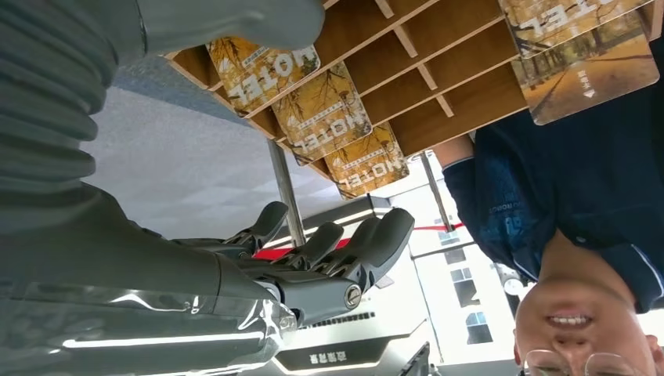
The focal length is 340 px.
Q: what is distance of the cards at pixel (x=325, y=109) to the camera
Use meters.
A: about 0.18 m
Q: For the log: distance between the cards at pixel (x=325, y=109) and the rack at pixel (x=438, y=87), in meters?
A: about 0.06 m
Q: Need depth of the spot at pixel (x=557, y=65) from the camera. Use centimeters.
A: about 16 cm
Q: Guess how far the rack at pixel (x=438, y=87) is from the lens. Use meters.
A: about 0.17 m
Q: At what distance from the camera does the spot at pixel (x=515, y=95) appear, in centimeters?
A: about 18 cm
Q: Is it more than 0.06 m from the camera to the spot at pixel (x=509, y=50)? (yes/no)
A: yes
